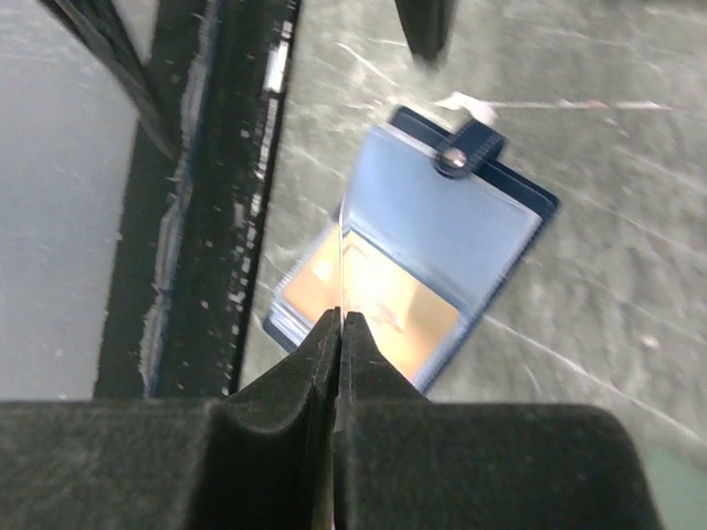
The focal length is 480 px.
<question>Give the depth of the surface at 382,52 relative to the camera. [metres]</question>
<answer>0.292 metres</answer>
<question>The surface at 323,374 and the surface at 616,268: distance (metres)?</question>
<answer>0.197 metres</answer>
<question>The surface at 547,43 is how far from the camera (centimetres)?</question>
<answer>25.5 centimetres</answer>
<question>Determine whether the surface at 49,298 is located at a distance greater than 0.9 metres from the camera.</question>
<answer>no</answer>
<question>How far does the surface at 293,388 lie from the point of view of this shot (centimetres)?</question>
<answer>8.7 centimetres</answer>
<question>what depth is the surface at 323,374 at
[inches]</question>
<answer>3.7 inches</answer>
